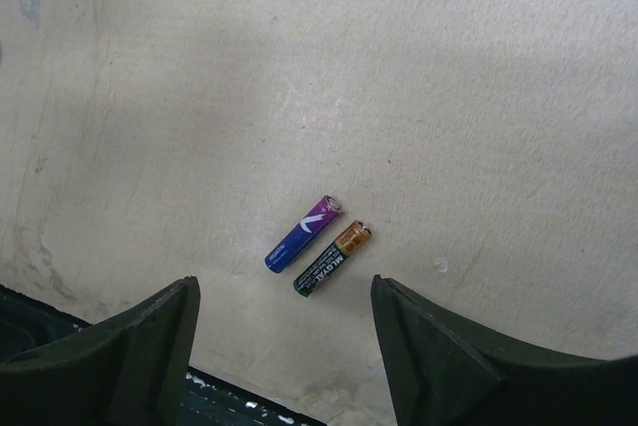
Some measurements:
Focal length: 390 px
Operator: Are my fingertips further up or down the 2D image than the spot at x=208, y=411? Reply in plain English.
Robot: In the 2D image, the fingertips appear further up.
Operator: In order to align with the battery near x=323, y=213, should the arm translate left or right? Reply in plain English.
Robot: I'm going with right.
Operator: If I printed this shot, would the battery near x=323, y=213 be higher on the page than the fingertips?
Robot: Yes.
